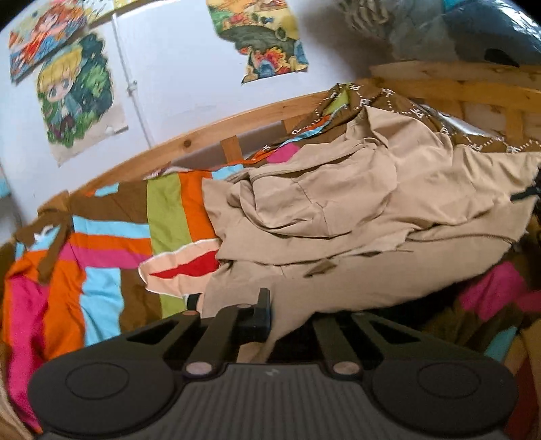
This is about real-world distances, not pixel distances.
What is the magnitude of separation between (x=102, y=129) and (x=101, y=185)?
0.169 metres

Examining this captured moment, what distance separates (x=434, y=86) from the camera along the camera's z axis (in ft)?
1.617

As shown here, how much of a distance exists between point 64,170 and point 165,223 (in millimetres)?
442

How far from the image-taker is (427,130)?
425mm

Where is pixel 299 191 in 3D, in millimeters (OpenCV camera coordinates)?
(42, -70, 403)

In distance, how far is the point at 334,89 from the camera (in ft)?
2.115

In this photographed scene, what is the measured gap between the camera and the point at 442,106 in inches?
19.96

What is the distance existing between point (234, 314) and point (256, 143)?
644 mm

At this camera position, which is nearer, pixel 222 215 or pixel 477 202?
pixel 477 202

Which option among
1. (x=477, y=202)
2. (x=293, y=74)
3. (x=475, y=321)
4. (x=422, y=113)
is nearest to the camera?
(x=475, y=321)

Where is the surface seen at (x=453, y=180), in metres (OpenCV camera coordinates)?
(0.319, -0.094, 0.353)

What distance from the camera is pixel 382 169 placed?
39.1cm

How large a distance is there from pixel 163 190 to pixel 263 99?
1.364 ft

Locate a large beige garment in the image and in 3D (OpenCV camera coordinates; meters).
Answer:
[338, 220], at (0.093, -0.019, 0.350)

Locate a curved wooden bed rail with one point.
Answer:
[203, 135]

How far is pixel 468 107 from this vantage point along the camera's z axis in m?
0.445

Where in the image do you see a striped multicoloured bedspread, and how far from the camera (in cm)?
(101, 254), 33.3 cm

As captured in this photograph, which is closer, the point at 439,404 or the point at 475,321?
the point at 439,404

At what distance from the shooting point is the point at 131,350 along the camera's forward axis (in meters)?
0.061

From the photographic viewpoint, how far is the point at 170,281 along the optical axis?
14.01 inches
